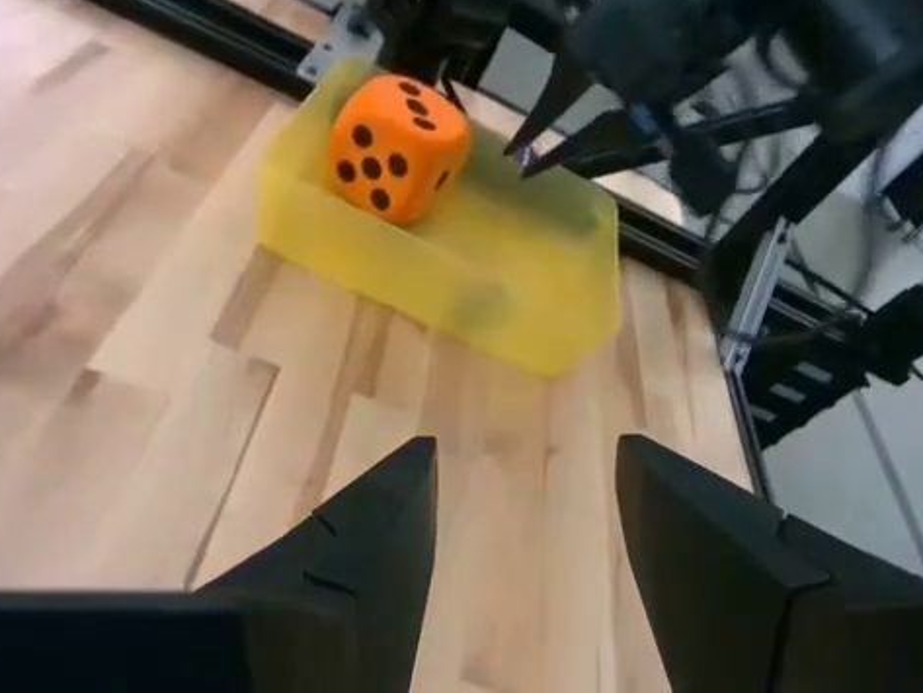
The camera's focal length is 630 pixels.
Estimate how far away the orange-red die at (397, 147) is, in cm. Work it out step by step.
Real span ≈ 9.5 cm
Edges: (337, 117), (454, 176)
Span in the image = √((454 − 337)² + (176 − 117)²) = 131 px
Depth = focal length × real span / span in the image = 630 × 9.5 / 131 = 45.7 cm
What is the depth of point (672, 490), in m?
0.084
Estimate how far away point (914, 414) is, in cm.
253.3
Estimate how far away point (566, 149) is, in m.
0.392
